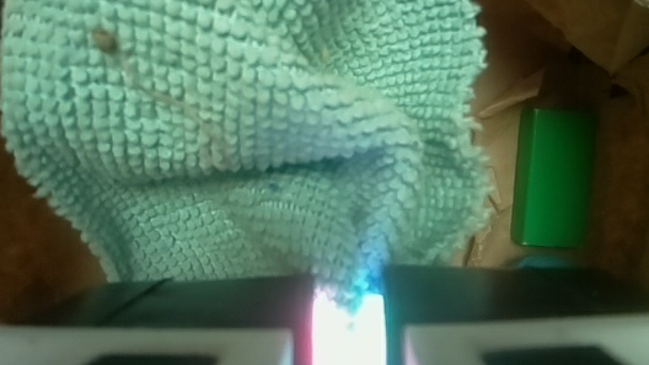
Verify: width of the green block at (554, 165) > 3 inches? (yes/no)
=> no
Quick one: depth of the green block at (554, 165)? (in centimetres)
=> 18.1 centimetres
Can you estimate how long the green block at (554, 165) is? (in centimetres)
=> 6.2 centimetres
